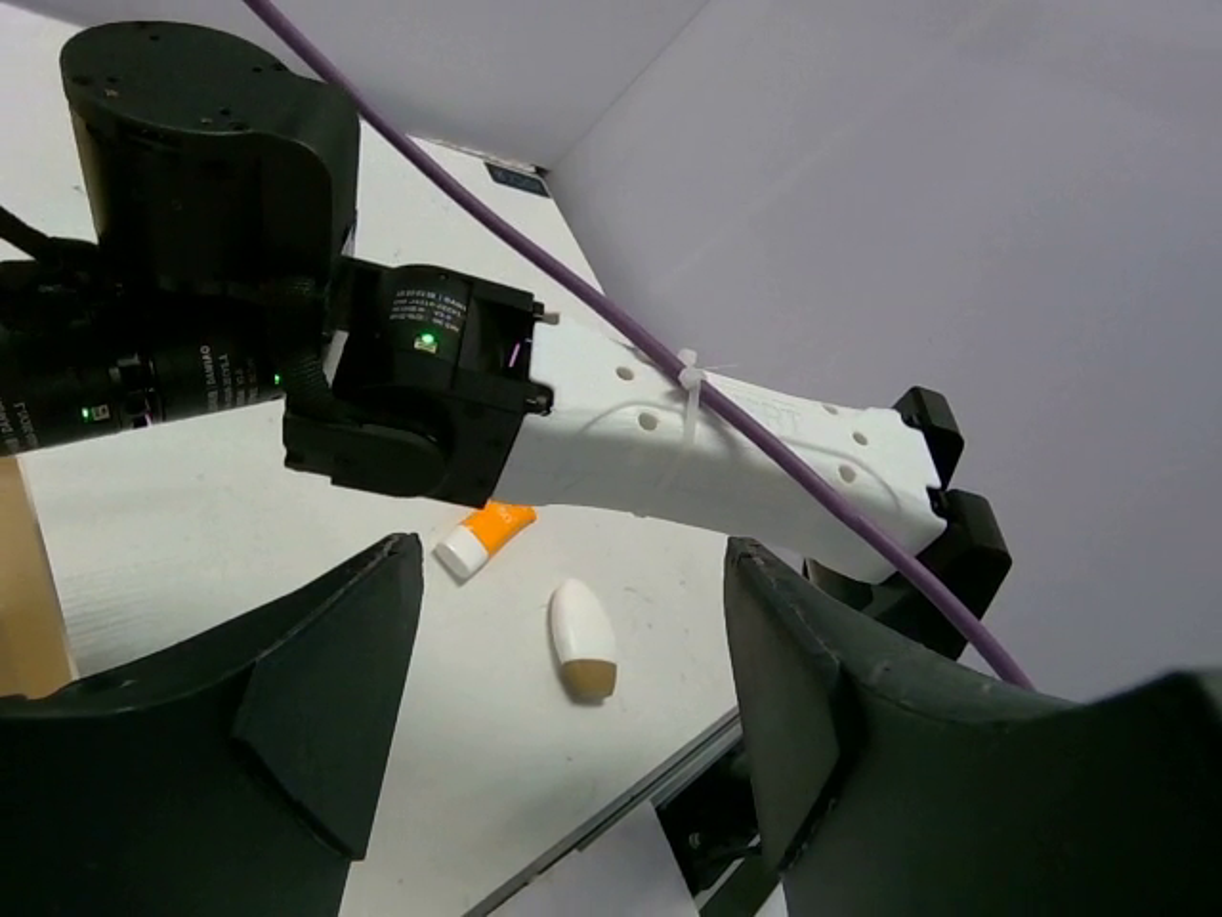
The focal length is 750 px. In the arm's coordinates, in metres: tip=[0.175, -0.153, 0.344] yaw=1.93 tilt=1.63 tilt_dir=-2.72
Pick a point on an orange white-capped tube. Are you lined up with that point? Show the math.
Orange white-capped tube: at (484, 537)
Where the gripper would land, going straight down: (66, 890)
Gap right in the image ≈ 0.166 m
Gap up in the image ≈ 0.272 m
Image right, in the arm's axes = (cos(yaw), sin(yaw)) = (cos(1.93), sin(1.93)) = (-0.352, 0.936)
Image up, in the arm's axes = (-sin(yaw), cos(yaw)) = (-0.936, -0.352)
Move = gap right × image right + gap up × image up = 0.166 × (-0.352, 0.936) + 0.272 × (-0.936, -0.352) = (-0.313, 0.060) m
New position = tip + move = (0.175, -0.153) + (-0.313, 0.060) = (-0.138, -0.093) m
Length of the move = √((-0.313)² + 0.060²) = 0.319 m
Lined up (within 0.02 m)? 0.319 ≥ 0.02, so no
